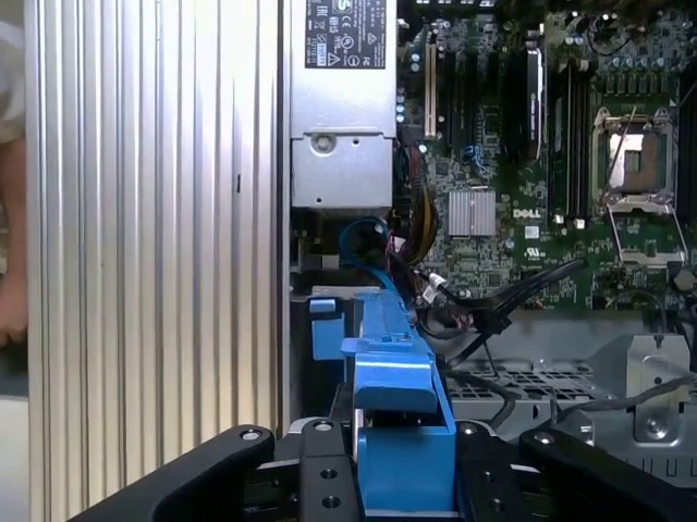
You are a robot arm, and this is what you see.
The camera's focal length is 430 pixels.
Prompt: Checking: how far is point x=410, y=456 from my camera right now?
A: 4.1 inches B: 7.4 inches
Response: A

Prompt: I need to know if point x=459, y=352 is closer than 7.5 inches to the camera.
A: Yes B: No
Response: B

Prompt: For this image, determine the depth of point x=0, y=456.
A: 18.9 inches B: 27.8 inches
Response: A

